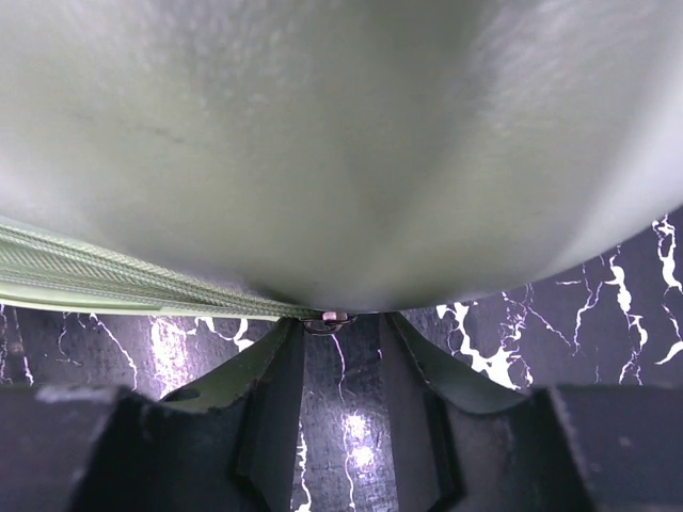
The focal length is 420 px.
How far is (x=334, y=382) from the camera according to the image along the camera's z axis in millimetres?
249

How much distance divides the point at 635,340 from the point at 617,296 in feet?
0.10

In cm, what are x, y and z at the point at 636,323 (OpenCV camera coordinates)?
(18.2, 3.9, 25.8)

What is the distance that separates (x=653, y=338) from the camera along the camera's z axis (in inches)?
10.19

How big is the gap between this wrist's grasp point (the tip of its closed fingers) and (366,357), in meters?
0.11

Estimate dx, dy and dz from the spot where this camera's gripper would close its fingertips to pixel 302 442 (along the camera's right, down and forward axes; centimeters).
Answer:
(-2.4, 8.9, 9.9)

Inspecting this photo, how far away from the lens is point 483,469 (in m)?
0.05

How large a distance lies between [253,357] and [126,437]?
0.06m

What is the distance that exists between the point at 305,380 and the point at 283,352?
15.9 centimetres

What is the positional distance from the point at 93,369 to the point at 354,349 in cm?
15.3

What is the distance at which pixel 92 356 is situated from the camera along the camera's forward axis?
0.24m

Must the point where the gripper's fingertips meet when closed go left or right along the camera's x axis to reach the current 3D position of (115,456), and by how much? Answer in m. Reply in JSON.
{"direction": "left", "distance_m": 0.017}

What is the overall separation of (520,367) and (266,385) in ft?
0.72

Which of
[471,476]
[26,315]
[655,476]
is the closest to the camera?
[655,476]

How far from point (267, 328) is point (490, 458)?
0.698 ft

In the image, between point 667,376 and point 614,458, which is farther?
point 667,376

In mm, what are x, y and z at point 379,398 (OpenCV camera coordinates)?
(20, 83, 250)

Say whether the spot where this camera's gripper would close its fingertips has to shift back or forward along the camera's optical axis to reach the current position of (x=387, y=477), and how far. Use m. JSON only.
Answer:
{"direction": "forward", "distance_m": 0.102}

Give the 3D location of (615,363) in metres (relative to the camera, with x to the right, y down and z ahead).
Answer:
(0.168, 0.064, 0.258)

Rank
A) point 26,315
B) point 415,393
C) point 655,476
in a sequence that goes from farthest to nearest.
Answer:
point 26,315, point 415,393, point 655,476

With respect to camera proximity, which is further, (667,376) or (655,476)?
(667,376)

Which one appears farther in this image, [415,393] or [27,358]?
[27,358]

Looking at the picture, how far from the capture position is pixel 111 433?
1.28 inches

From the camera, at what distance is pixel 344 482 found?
0.25m

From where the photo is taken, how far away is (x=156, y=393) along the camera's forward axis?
243 mm

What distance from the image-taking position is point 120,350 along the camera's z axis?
24.2 centimetres

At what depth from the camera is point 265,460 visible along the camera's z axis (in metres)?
0.07
